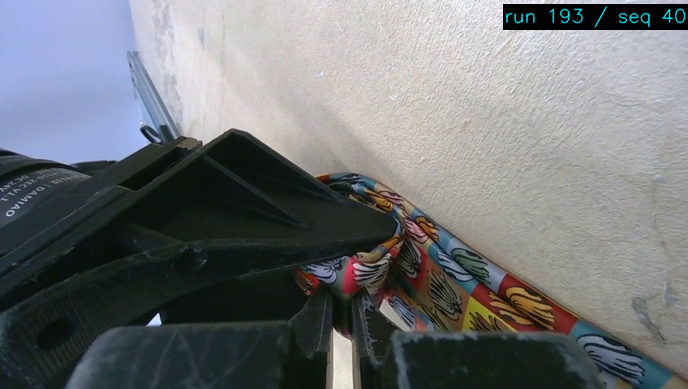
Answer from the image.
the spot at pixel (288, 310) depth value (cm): 15.4
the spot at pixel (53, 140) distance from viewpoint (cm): 65.2
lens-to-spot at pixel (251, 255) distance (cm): 11.5
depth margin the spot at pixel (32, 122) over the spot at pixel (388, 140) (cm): 46.2
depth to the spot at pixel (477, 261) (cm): 12.2
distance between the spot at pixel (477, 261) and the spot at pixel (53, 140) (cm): 81.1
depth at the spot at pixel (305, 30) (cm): 17.6
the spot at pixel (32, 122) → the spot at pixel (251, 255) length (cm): 73.7
